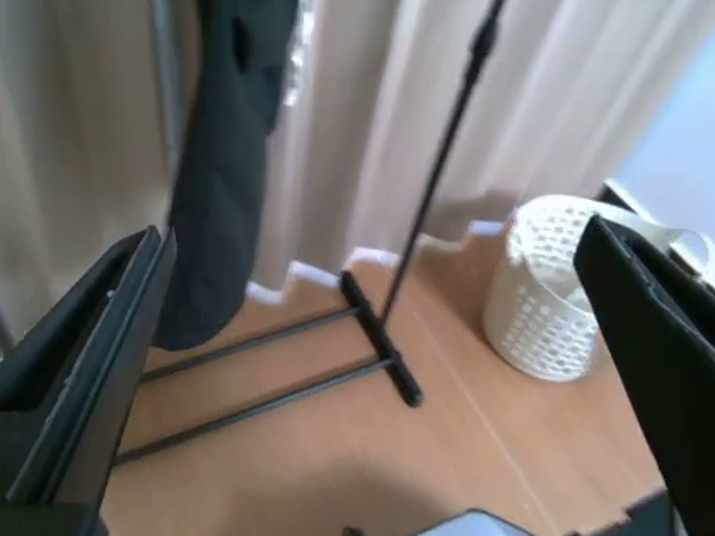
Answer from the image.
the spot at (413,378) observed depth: 134.5 cm
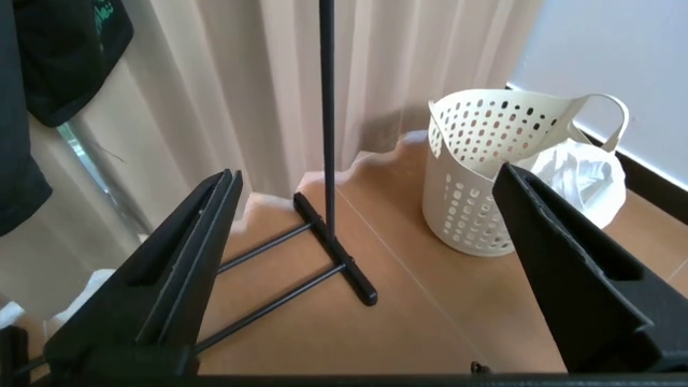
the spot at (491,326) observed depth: 85.4 cm
